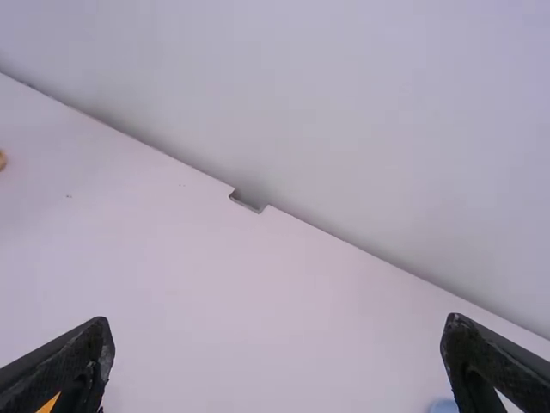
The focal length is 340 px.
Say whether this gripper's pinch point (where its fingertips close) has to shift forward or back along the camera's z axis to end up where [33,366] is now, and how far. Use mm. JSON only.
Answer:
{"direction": "back", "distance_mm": 28}

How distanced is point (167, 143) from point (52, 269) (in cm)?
31.5

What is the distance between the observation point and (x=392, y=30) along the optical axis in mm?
387

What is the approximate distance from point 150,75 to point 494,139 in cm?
53.0

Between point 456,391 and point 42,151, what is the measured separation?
0.684 meters

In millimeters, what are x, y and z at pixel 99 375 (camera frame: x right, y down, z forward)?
(-47, 44, 88)

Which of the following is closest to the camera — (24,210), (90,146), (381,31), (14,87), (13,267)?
(381,31)

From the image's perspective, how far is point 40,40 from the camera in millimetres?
650

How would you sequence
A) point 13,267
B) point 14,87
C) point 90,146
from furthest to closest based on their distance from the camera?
point 14,87 > point 90,146 > point 13,267

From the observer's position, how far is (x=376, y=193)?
1.678 feet

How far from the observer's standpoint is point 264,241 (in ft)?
1.754

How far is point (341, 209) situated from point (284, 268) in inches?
5.57

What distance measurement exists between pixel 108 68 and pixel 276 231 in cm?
42.8

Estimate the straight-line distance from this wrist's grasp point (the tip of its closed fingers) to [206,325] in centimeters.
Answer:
35.2

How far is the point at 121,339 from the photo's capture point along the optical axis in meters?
0.386

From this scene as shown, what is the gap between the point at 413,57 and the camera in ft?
1.281

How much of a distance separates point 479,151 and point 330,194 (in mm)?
218

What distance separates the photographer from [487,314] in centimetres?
51.4

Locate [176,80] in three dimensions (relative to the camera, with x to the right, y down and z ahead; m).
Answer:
(-0.166, -0.217, 0.560)

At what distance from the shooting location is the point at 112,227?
0.494 m

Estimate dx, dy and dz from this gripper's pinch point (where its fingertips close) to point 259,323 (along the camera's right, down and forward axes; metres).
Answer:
(-0.021, 0.110, 0.339)

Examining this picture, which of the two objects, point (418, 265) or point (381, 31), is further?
point (418, 265)

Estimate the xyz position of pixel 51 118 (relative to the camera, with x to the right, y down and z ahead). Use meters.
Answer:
(-0.436, -0.178, 0.646)

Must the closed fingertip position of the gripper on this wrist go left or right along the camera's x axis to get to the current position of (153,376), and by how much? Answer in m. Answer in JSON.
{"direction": "left", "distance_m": 0.135}

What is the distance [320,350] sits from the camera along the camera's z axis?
42.3 cm

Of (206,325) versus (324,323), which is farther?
(324,323)

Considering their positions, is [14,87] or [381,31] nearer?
[381,31]
